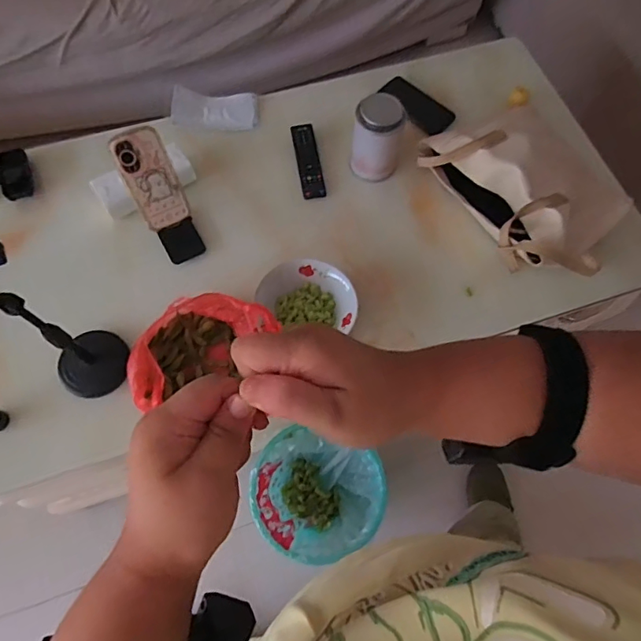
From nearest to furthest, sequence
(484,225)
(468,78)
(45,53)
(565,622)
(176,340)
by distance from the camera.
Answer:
(565,622), (176,340), (484,225), (468,78), (45,53)

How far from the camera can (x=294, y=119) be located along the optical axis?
3.249 ft

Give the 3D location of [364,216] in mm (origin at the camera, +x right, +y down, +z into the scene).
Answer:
(85, -198, 926)

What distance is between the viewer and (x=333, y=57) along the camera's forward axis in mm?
1481

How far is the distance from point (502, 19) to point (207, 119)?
125.6cm

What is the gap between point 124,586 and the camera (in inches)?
9.20

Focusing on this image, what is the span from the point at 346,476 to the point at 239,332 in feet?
1.43

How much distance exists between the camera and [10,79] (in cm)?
130.5

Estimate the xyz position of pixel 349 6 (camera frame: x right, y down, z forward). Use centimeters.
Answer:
(8.2, -89.8, 139.3)

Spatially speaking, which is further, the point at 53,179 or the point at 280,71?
the point at 280,71

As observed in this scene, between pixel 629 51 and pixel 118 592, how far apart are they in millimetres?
1736

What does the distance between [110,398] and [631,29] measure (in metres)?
1.65

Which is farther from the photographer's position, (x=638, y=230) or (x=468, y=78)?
(x=468, y=78)

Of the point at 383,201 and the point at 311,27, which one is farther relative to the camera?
the point at 311,27

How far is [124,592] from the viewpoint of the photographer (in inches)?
9.15

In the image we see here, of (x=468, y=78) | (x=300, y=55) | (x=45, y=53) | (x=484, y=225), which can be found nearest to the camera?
(x=484, y=225)

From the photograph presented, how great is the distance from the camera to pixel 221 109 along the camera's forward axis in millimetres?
1015

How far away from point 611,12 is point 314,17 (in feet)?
2.78

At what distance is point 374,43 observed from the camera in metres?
1.48

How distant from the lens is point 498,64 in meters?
1.03

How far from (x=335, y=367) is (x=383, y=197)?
73.6cm

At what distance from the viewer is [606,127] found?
1.52 m

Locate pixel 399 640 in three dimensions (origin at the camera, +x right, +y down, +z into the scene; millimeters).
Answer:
(39, 159, 242)
